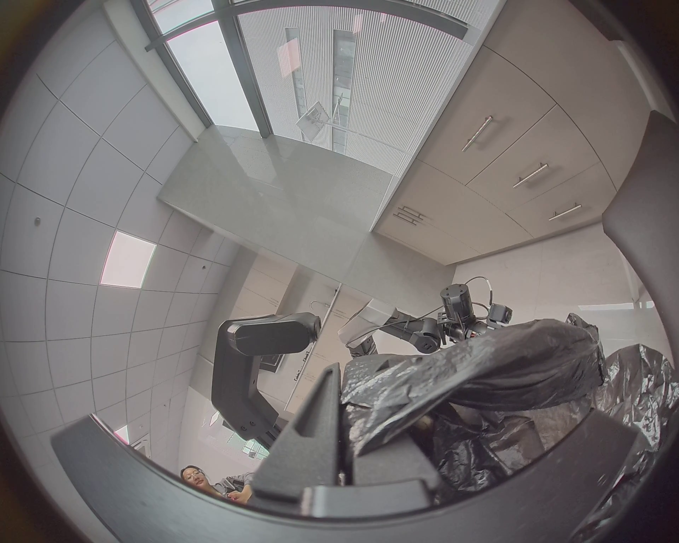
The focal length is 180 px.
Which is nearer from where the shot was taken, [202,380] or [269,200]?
[269,200]

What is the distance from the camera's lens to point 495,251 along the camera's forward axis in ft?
2.984

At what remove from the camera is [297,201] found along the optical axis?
1307 millimetres

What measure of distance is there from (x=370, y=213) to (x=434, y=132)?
88.5cm

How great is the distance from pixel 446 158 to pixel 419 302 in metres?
1.036

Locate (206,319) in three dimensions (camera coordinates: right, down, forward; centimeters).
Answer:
(-228.6, 83.3, 268.8)

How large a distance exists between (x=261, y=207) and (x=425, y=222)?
114.7 centimetres

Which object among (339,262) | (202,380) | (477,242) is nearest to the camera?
(477,242)

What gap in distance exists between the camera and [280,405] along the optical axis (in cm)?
269.5

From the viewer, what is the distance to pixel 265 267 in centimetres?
283.5

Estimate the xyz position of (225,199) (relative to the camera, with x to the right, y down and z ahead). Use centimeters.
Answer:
(-91.9, -58.9, 129.1)

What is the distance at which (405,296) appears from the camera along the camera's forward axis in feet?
4.266

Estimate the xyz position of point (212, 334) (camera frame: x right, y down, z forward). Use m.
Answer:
(-2.205, 1.110, 2.722)

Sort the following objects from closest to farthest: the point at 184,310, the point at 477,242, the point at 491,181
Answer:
the point at 491,181 → the point at 477,242 → the point at 184,310

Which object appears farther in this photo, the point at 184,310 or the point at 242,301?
the point at 242,301

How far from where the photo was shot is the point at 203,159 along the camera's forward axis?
1.325 meters

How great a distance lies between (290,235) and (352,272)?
1.694 feet

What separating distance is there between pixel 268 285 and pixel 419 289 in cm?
228.9

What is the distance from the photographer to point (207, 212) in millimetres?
1272

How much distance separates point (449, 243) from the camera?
3.362 feet

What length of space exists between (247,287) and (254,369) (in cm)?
293.2

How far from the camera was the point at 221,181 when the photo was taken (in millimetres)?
1307

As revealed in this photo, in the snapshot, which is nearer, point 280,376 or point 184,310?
point 184,310
